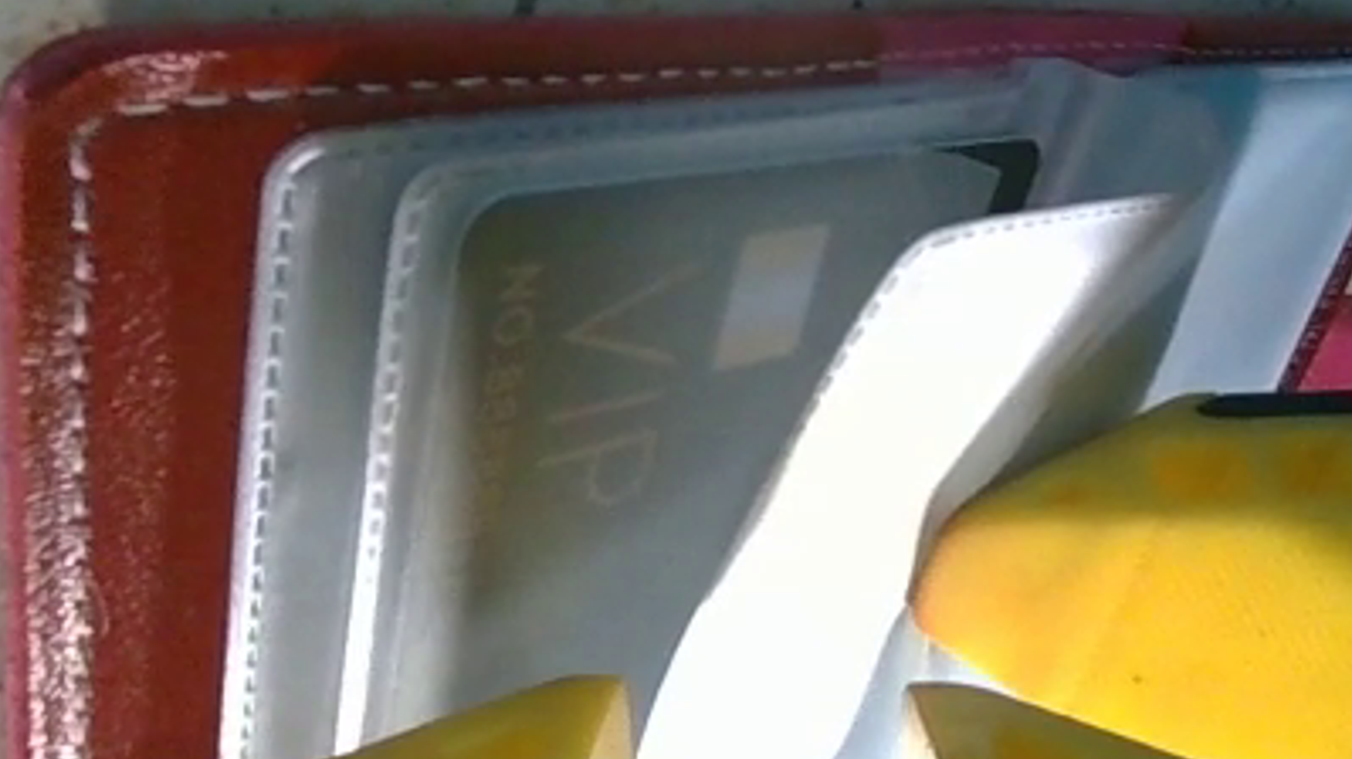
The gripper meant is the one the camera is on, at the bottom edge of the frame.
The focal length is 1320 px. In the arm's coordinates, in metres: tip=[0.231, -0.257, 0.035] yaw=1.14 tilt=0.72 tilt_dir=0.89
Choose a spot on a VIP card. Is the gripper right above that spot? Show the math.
VIP card: pixel (682, 350)
Going straight down, the gripper lands at: (625, 605)
Gap right in the picture ≈ 0.006 m
Gap up in the picture ≈ 0.023 m
Picture right, in the arm's axes = (cos(yaw), sin(yaw)) = (cos(1.14), sin(1.14)) = (0.418, 0.909)
Picture up, in the arm's axes = (-sin(yaw), cos(yaw)) = (-0.909, 0.418)
Move = gap right × picture right + gap up × picture up = 0.006 × (0.418, 0.909) + 0.023 × (-0.909, 0.418) = (-0.018, 0.015) m
Goal = tip + move = (0.231, -0.257) + (-0.018, 0.015) = (0.213, -0.242) m
Distance to move = √((-0.018)² + 0.015²) = 0.023 m
Lined up (within 0.02 m)? 0.023 ≥ 0.02, so no
